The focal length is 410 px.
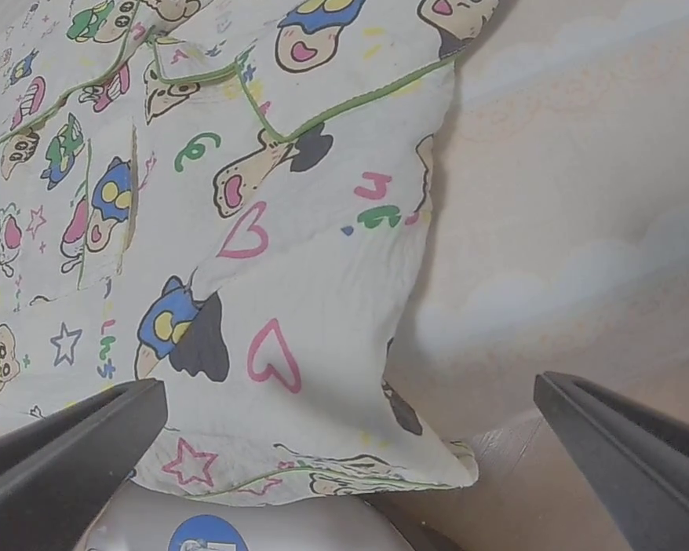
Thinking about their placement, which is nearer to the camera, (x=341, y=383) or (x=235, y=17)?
(x=341, y=383)

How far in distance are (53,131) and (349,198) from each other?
25.1cm

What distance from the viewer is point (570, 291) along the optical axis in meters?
0.114

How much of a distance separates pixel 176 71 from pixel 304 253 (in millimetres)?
129

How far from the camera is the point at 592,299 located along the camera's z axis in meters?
0.112

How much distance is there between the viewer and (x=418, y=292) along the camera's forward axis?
0.129m

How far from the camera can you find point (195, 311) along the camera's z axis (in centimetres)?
14.7

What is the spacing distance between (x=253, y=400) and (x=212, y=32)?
19.1 cm

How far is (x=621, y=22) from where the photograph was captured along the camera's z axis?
11.1 cm

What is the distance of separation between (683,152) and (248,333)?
15.0cm

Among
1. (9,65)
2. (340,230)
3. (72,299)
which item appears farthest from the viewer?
(9,65)

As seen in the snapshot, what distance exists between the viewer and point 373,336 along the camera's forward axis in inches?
4.61

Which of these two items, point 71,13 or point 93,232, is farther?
point 71,13

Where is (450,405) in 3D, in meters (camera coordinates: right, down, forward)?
(0.036, 0.046, 0.140)

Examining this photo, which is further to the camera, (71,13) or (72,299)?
(71,13)

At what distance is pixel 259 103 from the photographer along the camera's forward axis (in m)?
0.154

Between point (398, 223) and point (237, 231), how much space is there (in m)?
0.056

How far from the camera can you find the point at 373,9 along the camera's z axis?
130mm

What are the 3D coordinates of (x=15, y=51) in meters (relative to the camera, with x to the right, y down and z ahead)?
(-0.382, -0.234, 0.333)

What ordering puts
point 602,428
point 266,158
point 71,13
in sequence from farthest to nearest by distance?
1. point 71,13
2. point 266,158
3. point 602,428

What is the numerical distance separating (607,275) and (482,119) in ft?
0.213

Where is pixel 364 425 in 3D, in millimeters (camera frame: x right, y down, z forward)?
(6, 46, 125)

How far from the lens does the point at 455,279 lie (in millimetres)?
125
